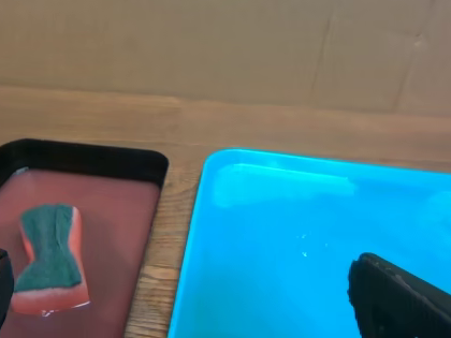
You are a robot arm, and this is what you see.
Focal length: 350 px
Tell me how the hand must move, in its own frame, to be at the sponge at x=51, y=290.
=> Estimate: 92 mm to the left, 125 mm down and 102 mm forward.
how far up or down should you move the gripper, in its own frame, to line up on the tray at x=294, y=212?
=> The gripper's vertical error to the tray at x=294, y=212, expressed in its own frame, is 149 mm down.
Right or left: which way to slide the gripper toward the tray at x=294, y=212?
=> Right for the tray at x=294, y=212.
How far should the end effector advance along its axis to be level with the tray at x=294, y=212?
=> About 224 mm.
